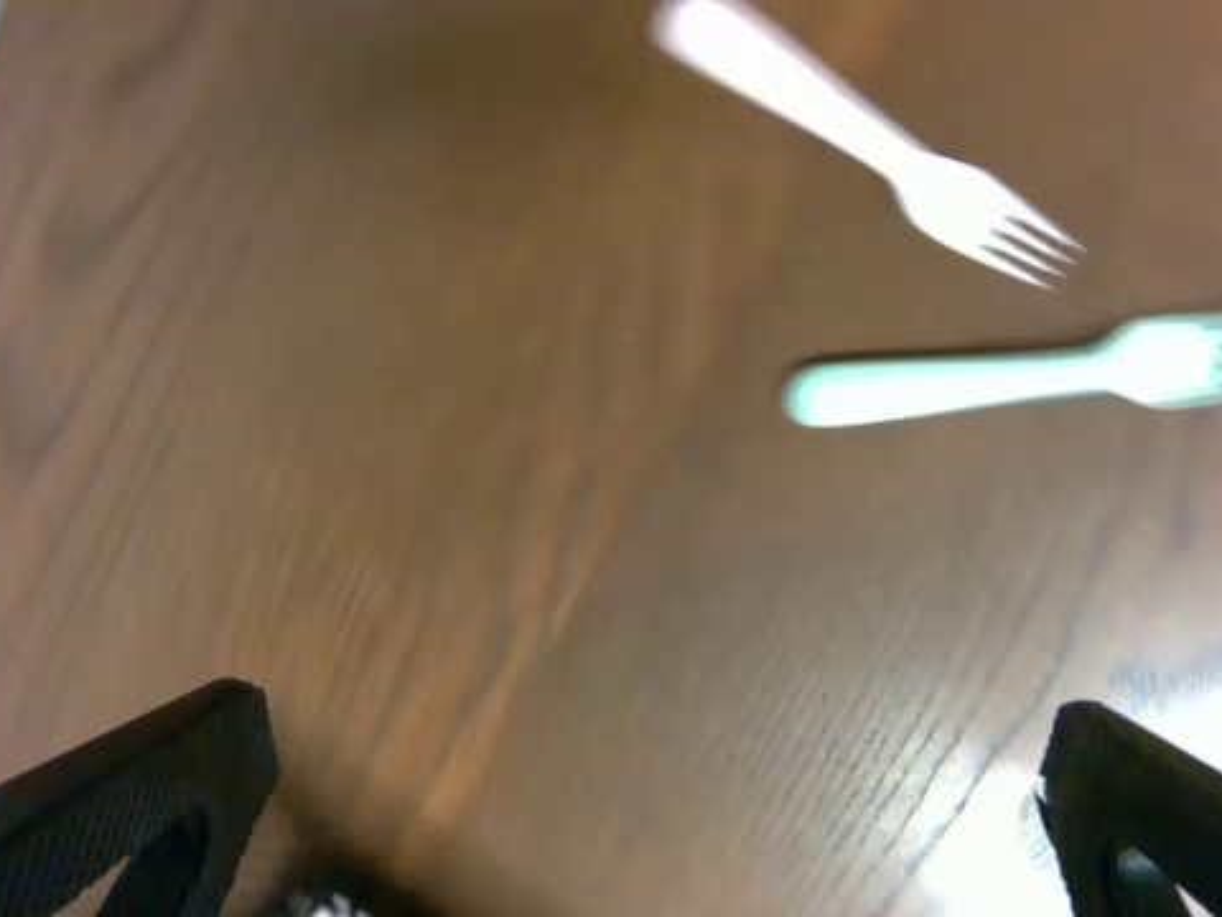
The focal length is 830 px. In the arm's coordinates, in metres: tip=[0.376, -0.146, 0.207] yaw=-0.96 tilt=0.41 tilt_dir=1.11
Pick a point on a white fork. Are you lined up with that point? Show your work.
White fork: at (1177, 360)
Going straight down, the gripper lands at: (772, 506)
Gap right in the picture ≈ 0.135 m
Gap up in the picture ≈ 0.055 m
Picture right, in the arm's axes = (cos(yaw), sin(yaw)) = (cos(-0.96), sin(-0.96)) = (0.574, -0.819)
Picture up, in the arm's axes = (-sin(yaw), cos(yaw)) = (0.819, 0.574)
Move = gap right × picture right + gap up × picture up = 0.135 × (0.574, -0.819) + 0.055 × (0.819, 0.574) = (0.123, -0.079) m
Target = tip + move = (0.376, -0.146) + (0.123, -0.079) = (0.499, -0.225) m
Length of the move = √(0.123² + (-0.079)²) = 0.146 m
Lined up (within 0.02 m)? 0.146 ≥ 0.02, so no
